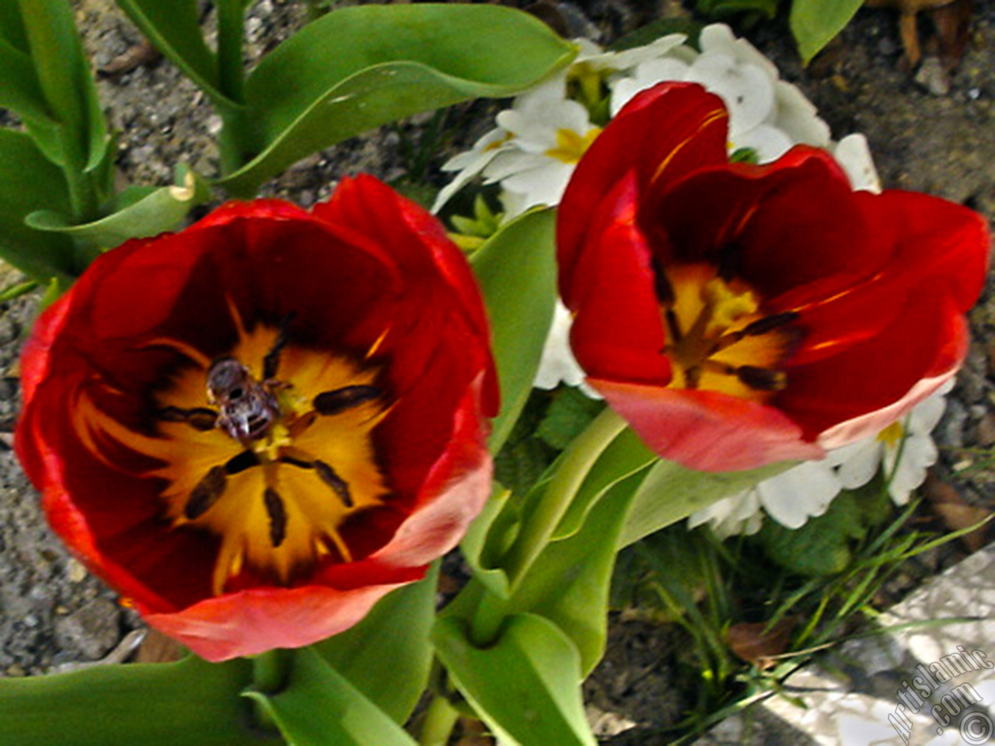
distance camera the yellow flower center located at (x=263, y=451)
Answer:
306 millimeters from the camera.
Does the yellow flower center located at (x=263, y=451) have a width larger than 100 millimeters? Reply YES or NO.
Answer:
NO
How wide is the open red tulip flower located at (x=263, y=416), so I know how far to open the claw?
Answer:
Approximately 78 millimeters.
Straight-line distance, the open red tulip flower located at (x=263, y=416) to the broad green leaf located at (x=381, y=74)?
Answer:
It's about 87 millimeters.
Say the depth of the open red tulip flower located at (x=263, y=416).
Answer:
The camera is 286 millimeters from the open red tulip flower located at (x=263, y=416).
